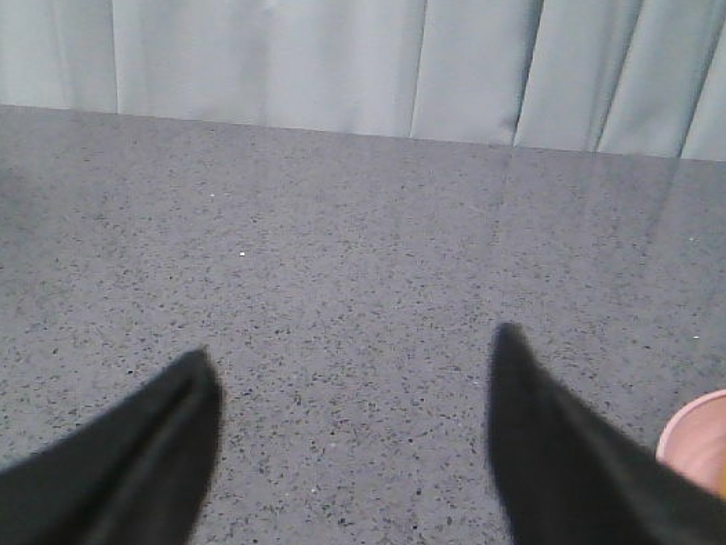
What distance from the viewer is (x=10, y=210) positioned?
21.10 inches

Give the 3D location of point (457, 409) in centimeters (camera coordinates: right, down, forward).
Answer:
(5.3, 7.7, 38.4)

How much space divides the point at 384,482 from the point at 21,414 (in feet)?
0.621

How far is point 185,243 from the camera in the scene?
51.4 centimetres

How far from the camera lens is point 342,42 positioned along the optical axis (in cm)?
70.0

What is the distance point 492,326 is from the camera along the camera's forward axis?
0.454 m

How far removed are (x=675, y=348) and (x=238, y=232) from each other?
12.89 inches

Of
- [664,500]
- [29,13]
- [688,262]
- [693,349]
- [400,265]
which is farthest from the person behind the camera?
[29,13]

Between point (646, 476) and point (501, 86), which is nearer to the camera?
point (646, 476)

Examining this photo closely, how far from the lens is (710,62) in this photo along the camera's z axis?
72.1cm

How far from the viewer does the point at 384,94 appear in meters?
0.730

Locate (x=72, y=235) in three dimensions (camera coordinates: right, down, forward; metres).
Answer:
(-0.218, -0.028, 0.513)

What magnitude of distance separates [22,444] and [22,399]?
0.034 meters

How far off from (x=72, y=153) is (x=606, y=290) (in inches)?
19.22

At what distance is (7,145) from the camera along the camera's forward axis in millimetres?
640

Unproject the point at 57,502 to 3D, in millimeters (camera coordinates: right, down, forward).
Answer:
(-32, 24, 72)

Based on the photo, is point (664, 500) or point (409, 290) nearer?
point (664, 500)

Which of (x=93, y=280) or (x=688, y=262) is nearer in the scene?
(x=93, y=280)

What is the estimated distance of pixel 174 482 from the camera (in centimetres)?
9.3

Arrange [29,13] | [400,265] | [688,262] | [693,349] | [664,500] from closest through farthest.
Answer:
[664,500] < [693,349] < [400,265] < [688,262] < [29,13]

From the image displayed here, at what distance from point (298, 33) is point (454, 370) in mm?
436

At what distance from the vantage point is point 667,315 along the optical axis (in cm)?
48.4

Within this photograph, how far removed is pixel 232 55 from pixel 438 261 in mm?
347
